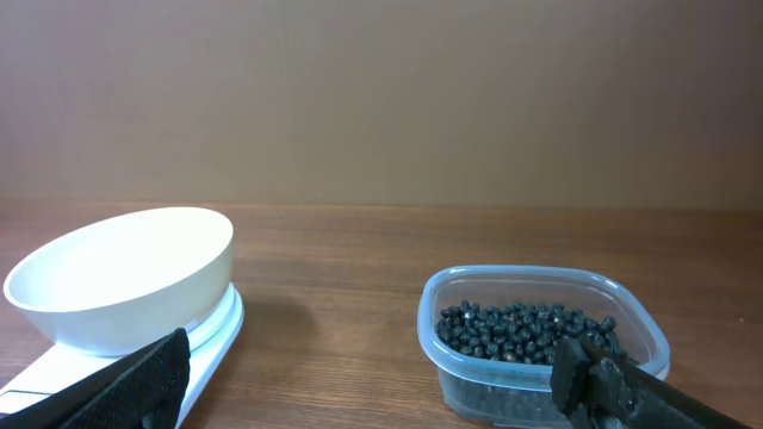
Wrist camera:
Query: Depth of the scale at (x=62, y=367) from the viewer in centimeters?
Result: Looks like 31.4 centimeters.
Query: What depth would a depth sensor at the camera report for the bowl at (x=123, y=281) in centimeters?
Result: Looks like 38.0 centimeters.
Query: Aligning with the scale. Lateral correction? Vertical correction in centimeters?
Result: That's 26.0 centimeters to the left and 17.4 centimeters down.
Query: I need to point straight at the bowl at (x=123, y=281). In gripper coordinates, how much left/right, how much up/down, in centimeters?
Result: In the gripper's own frame, pointing the fingers straight at the bowl at (x=123, y=281) calls for a shift of 25.4 centimeters to the left and 14.8 centimeters down.
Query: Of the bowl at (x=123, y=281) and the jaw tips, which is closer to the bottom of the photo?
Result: The jaw tips are closer to the bottom edge than the bowl at (x=123, y=281).
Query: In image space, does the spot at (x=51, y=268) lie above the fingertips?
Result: Yes.
